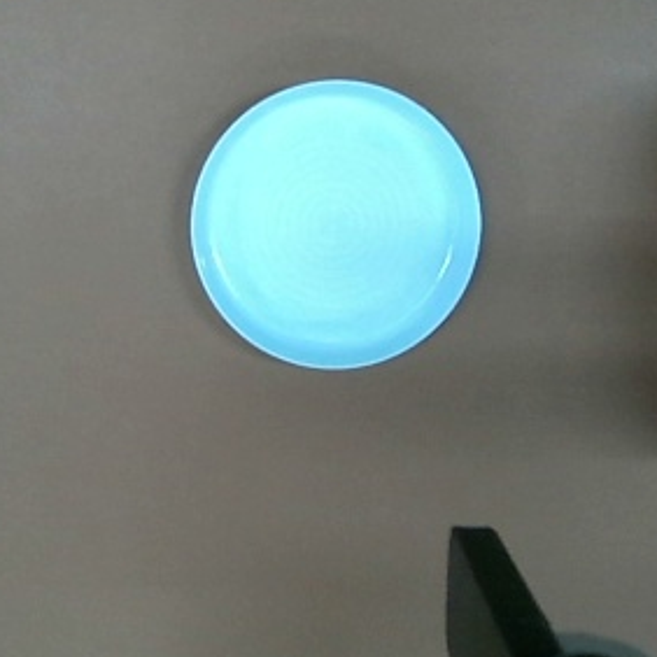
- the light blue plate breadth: 18.8 cm
